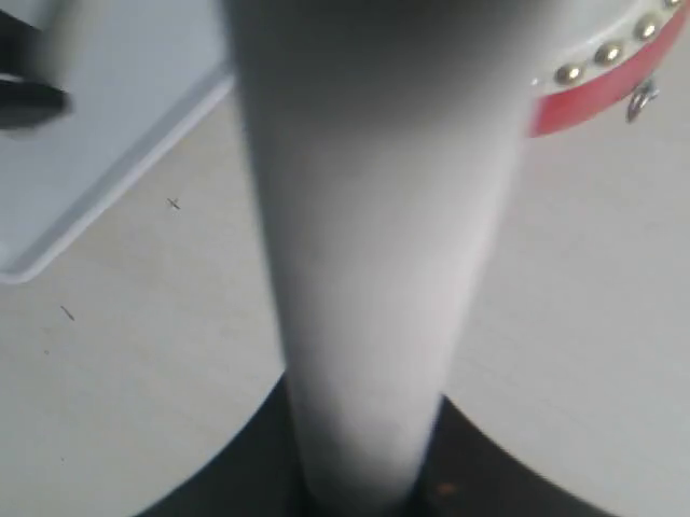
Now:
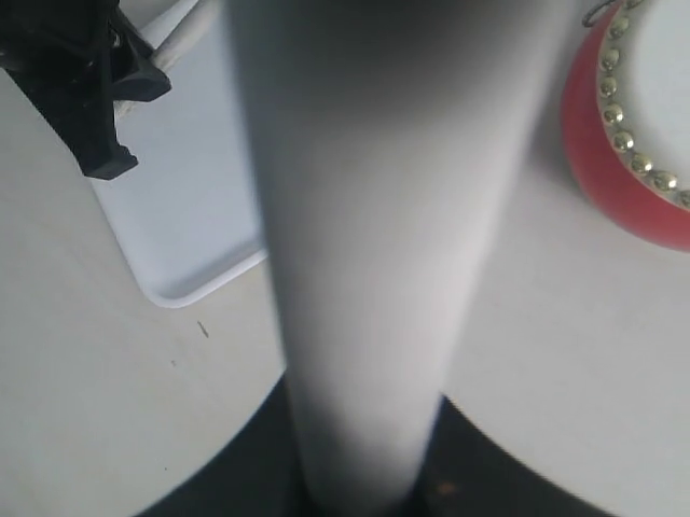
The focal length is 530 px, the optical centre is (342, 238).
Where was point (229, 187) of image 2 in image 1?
[57, 158]
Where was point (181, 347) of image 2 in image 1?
[49, 336]
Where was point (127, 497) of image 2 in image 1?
[34, 492]
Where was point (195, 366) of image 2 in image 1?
[67, 353]
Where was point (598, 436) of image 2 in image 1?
[469, 348]
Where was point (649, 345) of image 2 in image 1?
[506, 244]
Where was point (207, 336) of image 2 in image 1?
[72, 320]
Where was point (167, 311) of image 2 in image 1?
[27, 302]
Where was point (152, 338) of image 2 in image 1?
[19, 332]
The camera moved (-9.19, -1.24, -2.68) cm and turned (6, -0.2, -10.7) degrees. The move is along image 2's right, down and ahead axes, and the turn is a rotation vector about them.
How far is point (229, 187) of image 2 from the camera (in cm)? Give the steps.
Match in image 1: (57, 158)
Lens distortion: small
Corrected for the turn = (57, 158) rotated by (-6, 0.2, 10.7) degrees = (78, 164)
Parallax in x = 78 − 229 = -151 px
Pixels from centre = 78 − 342 = -264 px
Depth = (focal length × move right − pixels from centre × move ahead) ÷ parallax = (530 × (-9.19) − (-264) × (-2.68)) ÷ (-151) = (-4870.7 − 707.52) ÷ (-151) = -5578.22 ÷ (-151) = 36.9 cm
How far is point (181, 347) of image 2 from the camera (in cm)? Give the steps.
Match in image 1: (49, 336)
Lens distortion: small
Corrected for the turn = (49, 336) rotated by (-6, 0.2, 10.7) degrees = (27, 336)
Parallax in x = 27 − 181 = -154 px
Pixels from centre = 27 − 342 = -315 px
Depth = (focal length × move right − pixels from centre × move ahead) ÷ parallax = (530 × (-9.19) − (-315) × (-2.68)) ÷ (-154) = (-4870.7 − 844.2) ÷ (-154) = -5714.9 ÷ (-154) = 37.1 cm
